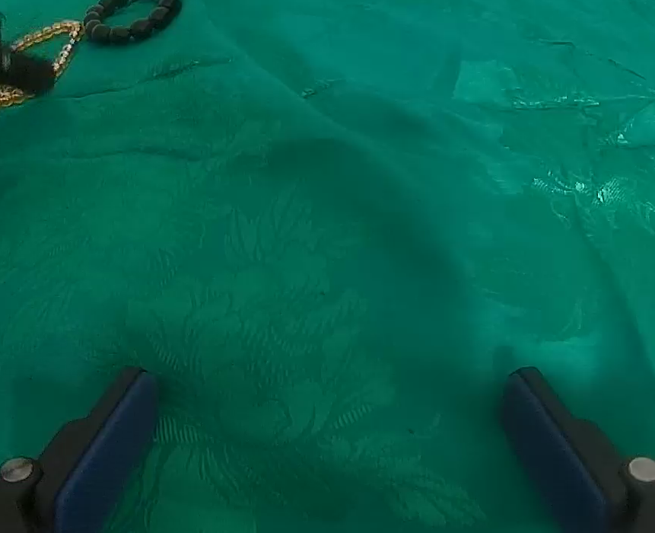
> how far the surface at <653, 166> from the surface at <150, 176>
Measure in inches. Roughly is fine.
9
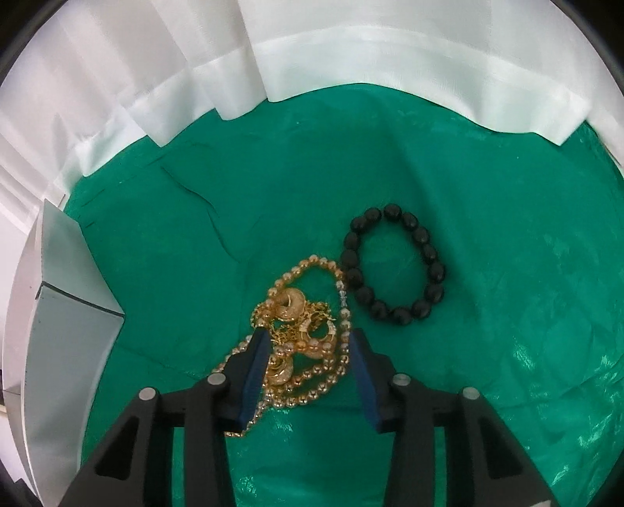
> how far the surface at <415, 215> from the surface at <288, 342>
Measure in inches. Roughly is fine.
5
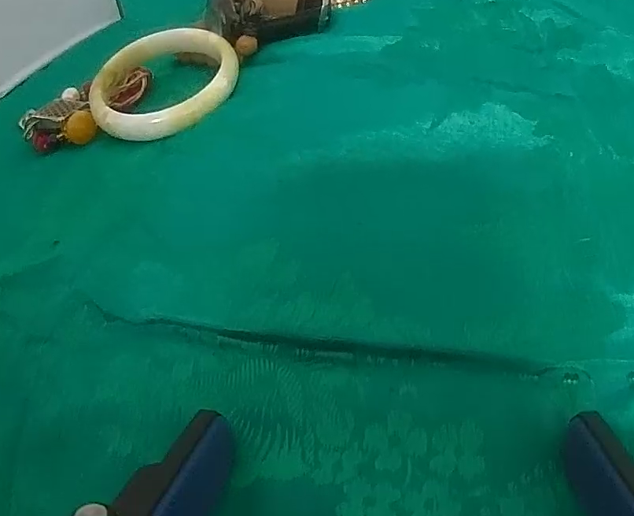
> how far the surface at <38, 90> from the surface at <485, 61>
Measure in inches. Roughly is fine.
11
